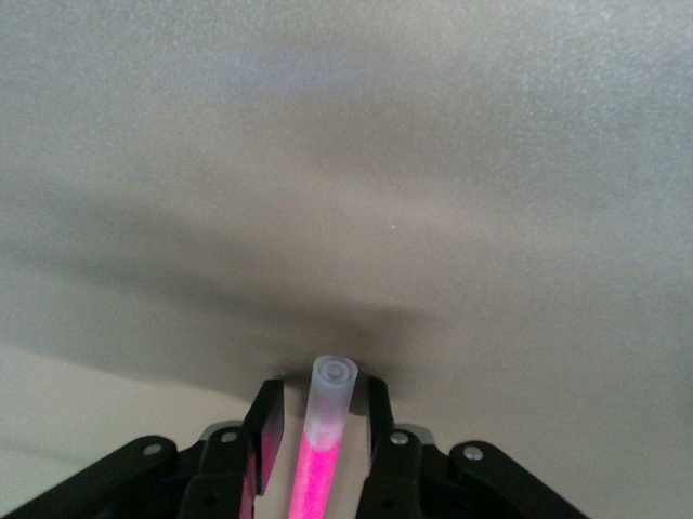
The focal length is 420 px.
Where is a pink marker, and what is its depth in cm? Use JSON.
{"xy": [332, 378], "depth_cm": 14.3}
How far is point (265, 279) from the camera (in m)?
0.135
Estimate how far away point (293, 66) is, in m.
0.103
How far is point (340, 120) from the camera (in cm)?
10.9
